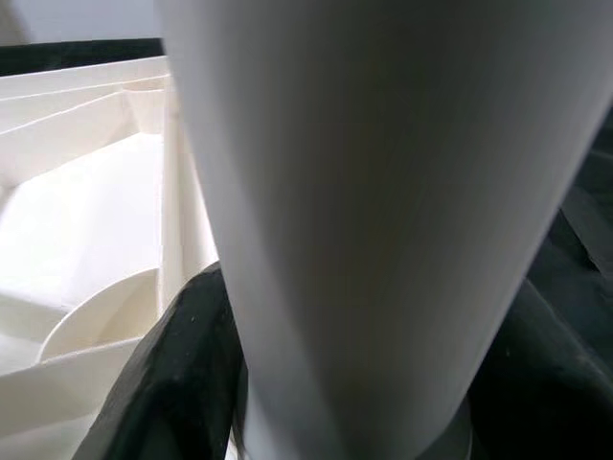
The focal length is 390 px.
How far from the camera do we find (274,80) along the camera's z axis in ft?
0.146

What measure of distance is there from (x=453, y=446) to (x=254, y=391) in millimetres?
33

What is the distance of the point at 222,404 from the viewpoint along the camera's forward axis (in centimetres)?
6.1

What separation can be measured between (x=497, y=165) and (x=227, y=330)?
4.8 centimetres

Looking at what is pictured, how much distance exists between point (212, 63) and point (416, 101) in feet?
0.081

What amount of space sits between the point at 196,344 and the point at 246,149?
3.2 cm

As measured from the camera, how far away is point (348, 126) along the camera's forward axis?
0.045 m

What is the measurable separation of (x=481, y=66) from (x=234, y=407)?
0.063m

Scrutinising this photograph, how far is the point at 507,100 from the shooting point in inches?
1.81

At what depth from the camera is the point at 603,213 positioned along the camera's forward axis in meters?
0.270

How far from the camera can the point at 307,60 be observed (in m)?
0.043

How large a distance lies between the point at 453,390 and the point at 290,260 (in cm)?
3.3

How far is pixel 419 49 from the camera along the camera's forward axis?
0.138 feet

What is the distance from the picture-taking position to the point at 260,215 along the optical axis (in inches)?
2.08

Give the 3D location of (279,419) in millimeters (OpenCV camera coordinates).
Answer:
(-4, 31, 62)

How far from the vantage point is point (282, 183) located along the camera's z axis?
0.162 feet

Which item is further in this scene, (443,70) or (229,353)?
(229,353)

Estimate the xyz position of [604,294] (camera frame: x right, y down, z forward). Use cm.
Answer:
(16.6, 3.8, 21.4)

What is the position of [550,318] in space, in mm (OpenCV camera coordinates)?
(39, 15, 62)
